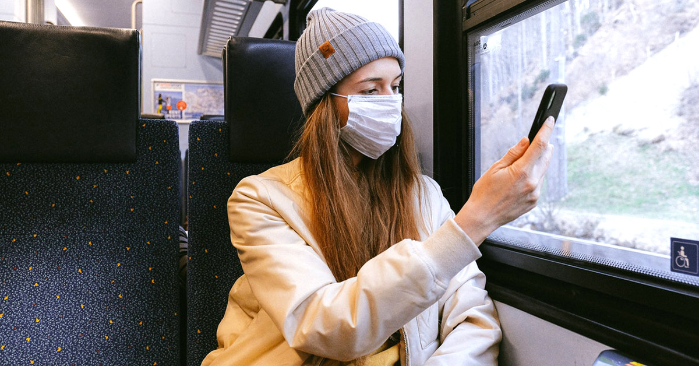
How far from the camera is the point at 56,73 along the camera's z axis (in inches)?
45.6

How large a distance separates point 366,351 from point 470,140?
0.73m

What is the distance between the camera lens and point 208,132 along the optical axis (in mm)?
1286

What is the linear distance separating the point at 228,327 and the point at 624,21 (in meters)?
1.07

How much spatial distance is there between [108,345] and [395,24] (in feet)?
4.68

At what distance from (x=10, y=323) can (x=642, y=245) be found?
150cm

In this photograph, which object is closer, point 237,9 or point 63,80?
point 63,80

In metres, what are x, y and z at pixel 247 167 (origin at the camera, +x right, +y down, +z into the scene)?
(-0.31, -0.05, 1.32)

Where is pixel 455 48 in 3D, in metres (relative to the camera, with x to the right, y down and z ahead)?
(0.32, -0.41, 1.31)

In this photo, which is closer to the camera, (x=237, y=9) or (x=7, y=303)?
(x=7, y=303)

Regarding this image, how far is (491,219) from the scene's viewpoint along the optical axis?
0.76m

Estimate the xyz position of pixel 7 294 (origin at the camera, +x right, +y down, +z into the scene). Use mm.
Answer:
(-896, 293, 1138)

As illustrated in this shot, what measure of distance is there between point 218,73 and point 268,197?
12.9 ft

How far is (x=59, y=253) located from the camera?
1177mm

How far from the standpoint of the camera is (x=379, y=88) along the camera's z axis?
1.05 metres

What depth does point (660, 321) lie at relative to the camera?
75 centimetres

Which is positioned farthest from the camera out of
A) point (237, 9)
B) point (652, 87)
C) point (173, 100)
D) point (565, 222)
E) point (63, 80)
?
point (173, 100)

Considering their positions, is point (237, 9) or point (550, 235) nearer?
point (550, 235)

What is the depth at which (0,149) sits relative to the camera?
1136 mm

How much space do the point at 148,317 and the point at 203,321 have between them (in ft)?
0.50

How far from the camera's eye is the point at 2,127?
3.70 feet

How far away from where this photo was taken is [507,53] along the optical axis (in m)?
1.16

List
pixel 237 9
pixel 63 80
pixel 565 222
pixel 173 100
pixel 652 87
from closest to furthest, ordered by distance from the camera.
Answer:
1. pixel 652 87
2. pixel 565 222
3. pixel 63 80
4. pixel 237 9
5. pixel 173 100
